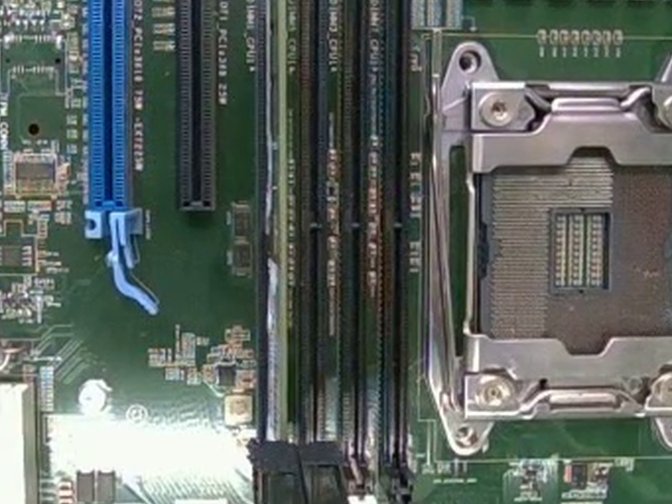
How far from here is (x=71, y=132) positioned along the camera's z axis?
7.33 inches

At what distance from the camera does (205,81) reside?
0.19 m

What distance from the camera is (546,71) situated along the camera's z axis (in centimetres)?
20.1

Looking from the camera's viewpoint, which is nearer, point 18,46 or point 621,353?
point 18,46

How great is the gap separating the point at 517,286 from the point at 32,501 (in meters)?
0.13

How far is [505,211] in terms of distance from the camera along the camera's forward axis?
199mm

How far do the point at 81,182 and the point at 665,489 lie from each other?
0.17 meters

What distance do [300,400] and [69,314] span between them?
6.2 cm

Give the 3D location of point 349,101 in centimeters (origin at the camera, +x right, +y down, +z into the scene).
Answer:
(0.3, -3.8, 19.3)

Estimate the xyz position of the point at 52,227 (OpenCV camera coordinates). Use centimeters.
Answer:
(-7.1, -0.6, 18.7)

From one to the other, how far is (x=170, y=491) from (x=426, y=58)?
12.8 cm

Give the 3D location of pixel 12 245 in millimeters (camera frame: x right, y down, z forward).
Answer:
(-80, -2, 186)

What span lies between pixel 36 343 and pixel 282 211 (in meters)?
0.07

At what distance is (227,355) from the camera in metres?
0.20

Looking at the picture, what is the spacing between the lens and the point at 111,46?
0.18 m

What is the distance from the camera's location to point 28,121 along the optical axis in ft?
0.60

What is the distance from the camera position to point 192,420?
196 millimetres

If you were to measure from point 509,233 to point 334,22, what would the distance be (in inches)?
2.70

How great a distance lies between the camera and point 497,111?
0.20m
